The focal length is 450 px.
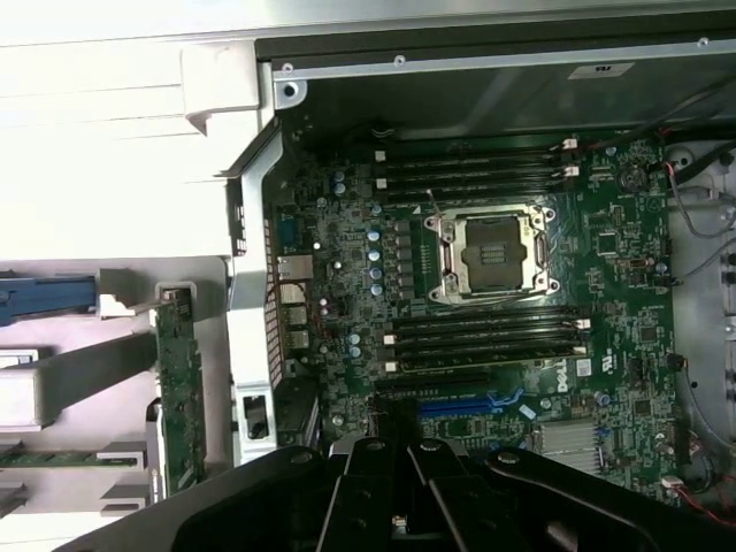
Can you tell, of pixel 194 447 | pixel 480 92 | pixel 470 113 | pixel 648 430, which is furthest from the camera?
pixel 648 430

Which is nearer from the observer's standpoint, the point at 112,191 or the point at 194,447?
the point at 194,447

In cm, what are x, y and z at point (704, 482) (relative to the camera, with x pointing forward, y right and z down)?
(36.1, 27.2, 16.2)

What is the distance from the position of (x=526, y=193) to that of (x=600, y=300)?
0.103 m

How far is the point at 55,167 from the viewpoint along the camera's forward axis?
0.367 meters

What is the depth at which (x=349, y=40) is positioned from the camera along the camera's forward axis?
7.78 inches

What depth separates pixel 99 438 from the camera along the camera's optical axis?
366 mm

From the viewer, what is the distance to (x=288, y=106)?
20.2cm

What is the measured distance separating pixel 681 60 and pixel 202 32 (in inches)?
13.15

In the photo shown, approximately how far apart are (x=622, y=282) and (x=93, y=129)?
44.3 centimetres

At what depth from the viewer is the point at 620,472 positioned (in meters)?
0.359

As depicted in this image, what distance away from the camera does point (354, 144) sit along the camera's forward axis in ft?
1.113

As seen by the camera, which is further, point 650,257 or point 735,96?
point 650,257

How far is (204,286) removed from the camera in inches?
14.25

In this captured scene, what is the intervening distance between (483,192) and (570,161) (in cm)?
6.8

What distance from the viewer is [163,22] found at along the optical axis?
0.363 m

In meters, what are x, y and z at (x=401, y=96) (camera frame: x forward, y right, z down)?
(0.246, 0.019, -0.101)

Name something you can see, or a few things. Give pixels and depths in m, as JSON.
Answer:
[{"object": "gpu", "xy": [177, 397], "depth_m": 0.308}, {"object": "empty CPU socket", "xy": [496, 254], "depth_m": 0.348}]
